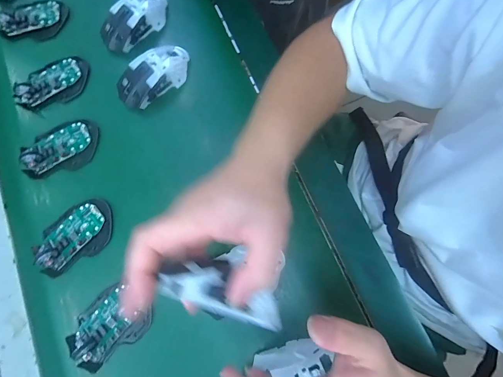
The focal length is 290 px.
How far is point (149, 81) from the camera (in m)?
0.407
